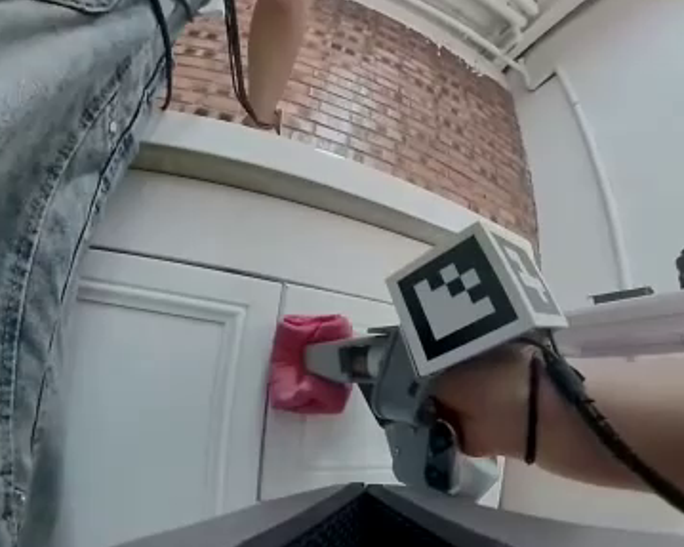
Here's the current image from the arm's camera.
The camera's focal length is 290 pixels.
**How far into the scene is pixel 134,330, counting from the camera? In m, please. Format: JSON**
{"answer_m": 0.228}

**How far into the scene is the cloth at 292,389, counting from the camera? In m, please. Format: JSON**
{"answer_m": 0.232}

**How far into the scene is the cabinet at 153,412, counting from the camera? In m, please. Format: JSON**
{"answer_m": 0.211}

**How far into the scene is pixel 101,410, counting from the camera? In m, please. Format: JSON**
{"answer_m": 0.195}

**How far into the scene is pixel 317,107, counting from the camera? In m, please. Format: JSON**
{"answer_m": 0.990}

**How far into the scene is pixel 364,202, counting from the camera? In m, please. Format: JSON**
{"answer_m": 0.313}

